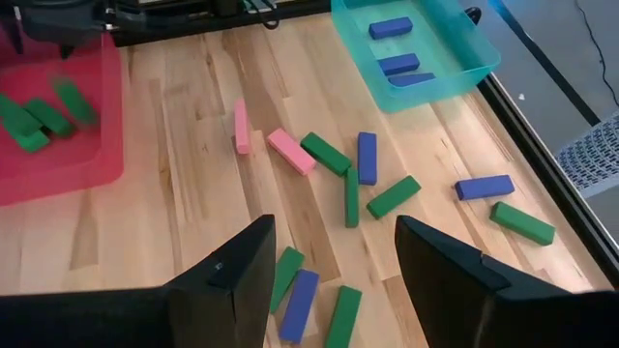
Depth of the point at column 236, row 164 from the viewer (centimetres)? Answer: 43.1
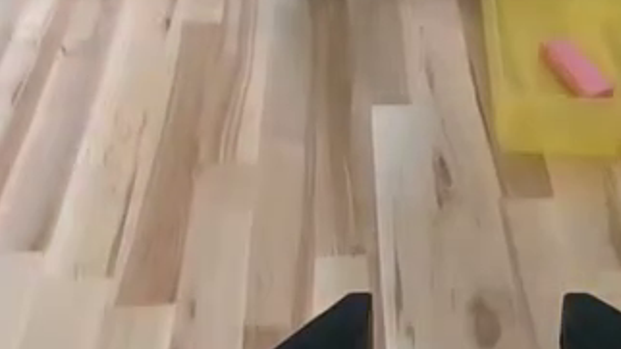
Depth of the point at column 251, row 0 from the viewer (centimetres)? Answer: 61.5
